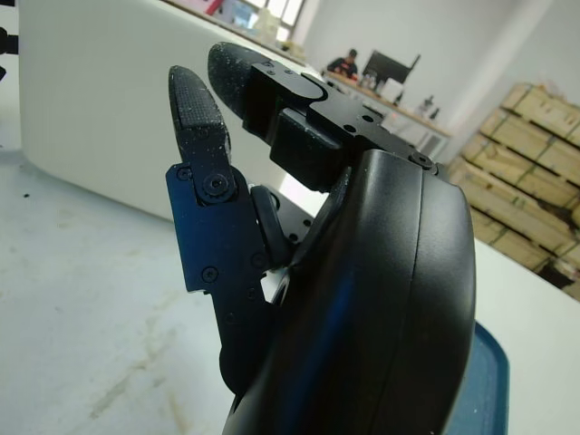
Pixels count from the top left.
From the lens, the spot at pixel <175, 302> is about 0.137 metres away.
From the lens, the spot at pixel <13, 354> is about 0.095 metres away.
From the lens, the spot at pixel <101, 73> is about 0.129 metres away.
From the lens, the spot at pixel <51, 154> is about 0.151 metres away.
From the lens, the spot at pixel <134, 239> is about 0.157 metres away.
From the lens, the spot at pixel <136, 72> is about 0.129 metres away.
